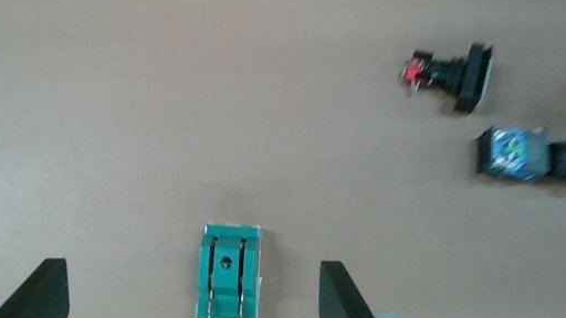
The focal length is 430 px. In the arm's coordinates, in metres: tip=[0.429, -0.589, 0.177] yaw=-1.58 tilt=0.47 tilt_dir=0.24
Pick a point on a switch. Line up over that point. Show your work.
Switch: at (228, 313)
Where the gripper would land: (232, 285)
Error right in the image ≈ -0.004 m
Error up in the image ≈ -0.018 m
Image right, in the arm's axes = (cos(yaw), sin(yaw)) = (cos(-1.58), sin(-1.58)) = (-0.009, -1.000)
Image up, in the arm's axes = (-sin(yaw), cos(yaw)) = (1.000, -0.009)
Move = error right × image right + error up × image up = -0.004 × (-0.009, -1.000) + (-0.018) × (1.000, -0.009) = (-0.018, 0.004) m
Target = tip + move = (0.429, -0.589) + (-0.018, 0.004) = (0.411, -0.585) m
Length of the move = √((-0.018)² + 0.004²) = 0.018 m
Lined up already (within 0.02 m)? 0.018 < 0.02, so yes
